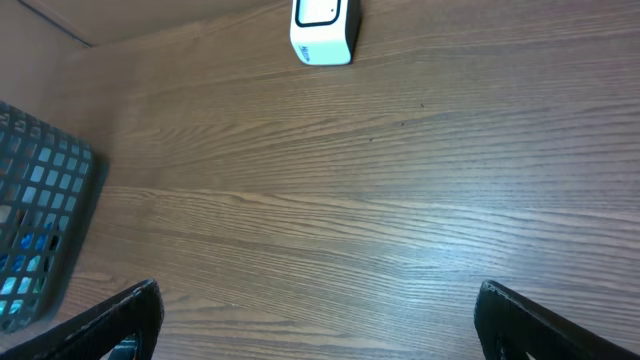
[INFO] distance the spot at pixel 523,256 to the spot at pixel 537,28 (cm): 28
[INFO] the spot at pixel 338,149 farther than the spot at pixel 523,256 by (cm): 13
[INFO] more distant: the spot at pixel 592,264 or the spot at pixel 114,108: spot at pixel 114,108
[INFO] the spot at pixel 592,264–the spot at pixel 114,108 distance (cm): 87
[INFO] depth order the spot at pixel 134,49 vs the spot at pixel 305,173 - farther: spot at pixel 134,49
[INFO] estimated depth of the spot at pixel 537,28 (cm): 40
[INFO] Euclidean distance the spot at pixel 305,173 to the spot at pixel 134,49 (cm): 59
